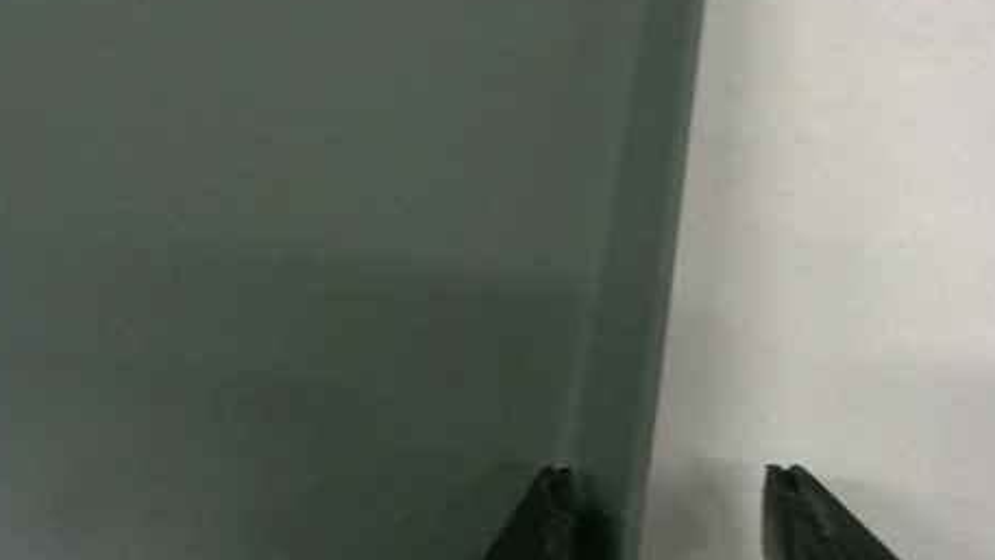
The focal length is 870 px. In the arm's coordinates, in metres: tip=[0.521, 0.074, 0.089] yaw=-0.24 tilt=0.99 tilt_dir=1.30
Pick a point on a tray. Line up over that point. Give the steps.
Tray: at (286, 70)
Going straight down, the gripper lands at: (660, 494)
Offset right in the image: about -0.054 m
Offset up in the image: about 0.060 m
Image right, in the arm's axes = (cos(yaw), sin(yaw)) = (cos(-0.24), sin(-0.24)) = (0.971, -0.238)
Image up, in the arm's axes = (-sin(yaw), cos(yaw)) = (0.238, 0.971)
Move = offset right * image right + offset up * image up = -0.054 * (0.971, -0.238) + 0.060 * (0.238, 0.971) = (-0.038, 0.071) m
Target = tip + move = (0.521, 0.074) + (-0.038, 0.071) = (0.483, 0.145) m
Length of the move = sqrt((-0.038)^2 + 0.071^2) = 0.081 m
Lined up before the move (within 0.02 m)? 0.081 >= 0.02, so no
